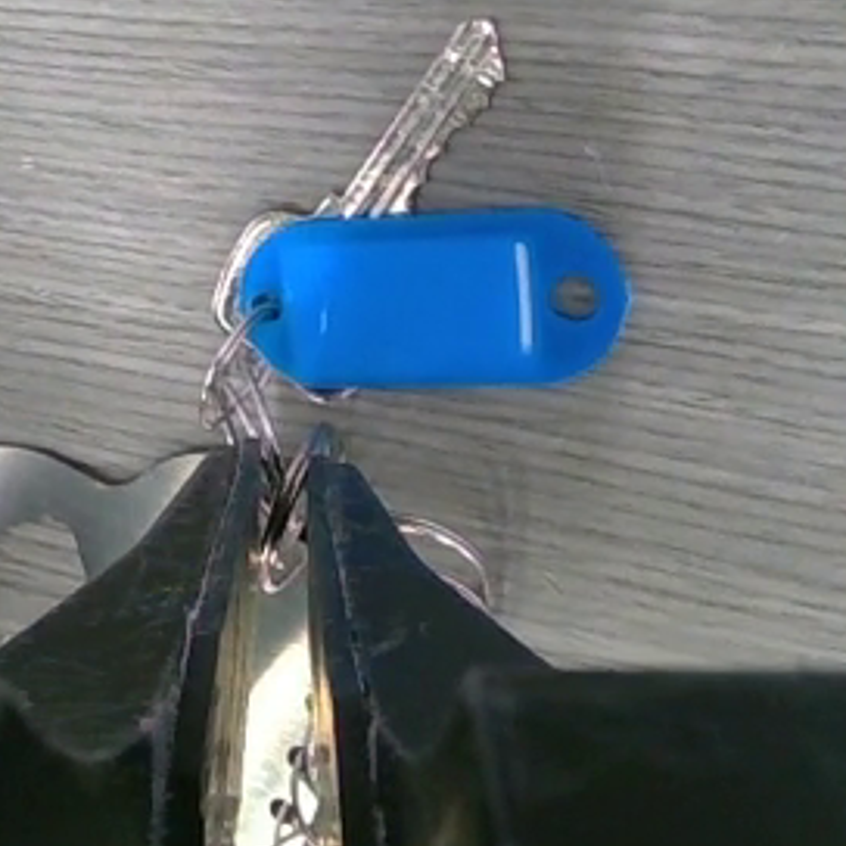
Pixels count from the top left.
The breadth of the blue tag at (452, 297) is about 2 centimetres.
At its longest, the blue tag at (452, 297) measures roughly 5 centimetres.
